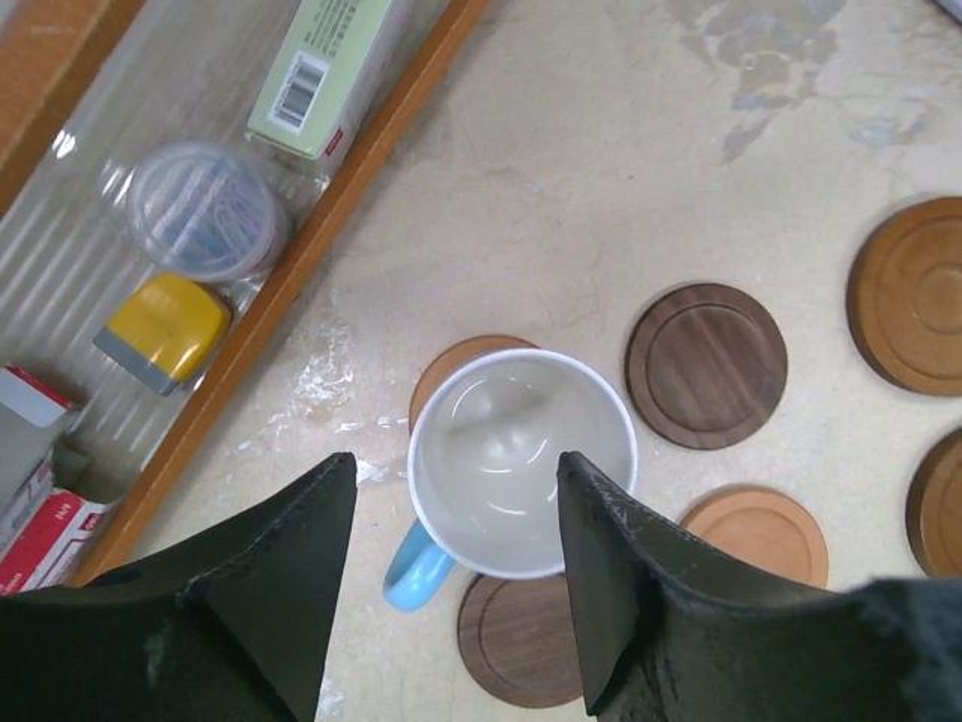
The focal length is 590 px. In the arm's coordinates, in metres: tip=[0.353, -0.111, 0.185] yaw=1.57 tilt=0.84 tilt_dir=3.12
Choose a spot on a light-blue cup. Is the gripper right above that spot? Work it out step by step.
Light-blue cup: pixel (496, 427)
Spot straight below the gripper: (459, 416)
Error right in the image ≈ 0.019 m
Error up in the image ≈ -0.006 m
Image right, in the arm's axes = (cos(yaw), sin(yaw)) = (cos(1.57), sin(1.57)) = (0.001, 1.000)
Image up, in the arm's axes = (-sin(yaw), cos(yaw)) = (-1.000, 0.001)
Move = error right * image right + error up * image up = 0.019 * (0.001, 1.000) + (-0.006) * (-1.000, 0.001) = (0.006, 0.019) m
New position = tip + move = (0.353, -0.111) + (0.006, 0.019) = (0.359, -0.092) m
Distance to move = sqrt(0.006^2 + 0.019^2) = 0.01992 m
Lined up (within 0.02 m)? 0.01992 < 0.02, so yes
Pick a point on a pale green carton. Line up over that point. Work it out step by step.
Pale green carton: pixel (338, 45)
Spot straight below the gripper: (459, 416)
Error right in the image ≈ -0.052 m
Error up in the image ≈ 0.162 m
Image right, in the arm's axes = (cos(yaw), sin(yaw)) = (cos(1.57), sin(1.57)) = (0.001, 1.000)
Image up, in the arm's axes = (-sin(yaw), cos(yaw)) = (-1.000, 0.001)
Move = error right * image right + error up * image up = -0.052 * (0.001, 1.000) + 0.162 * (-1.000, 0.001) = (-0.162, -0.052) m
New position = tip + move = (0.353, -0.111) + (-0.162, -0.052) = (0.191, -0.163) m
Distance to move = sqrt((-0.162)^2 + (-0.052)^2) = 0.170 m
Lined up to begin with (within 0.02 m)? 0.170 >= 0.02, so no
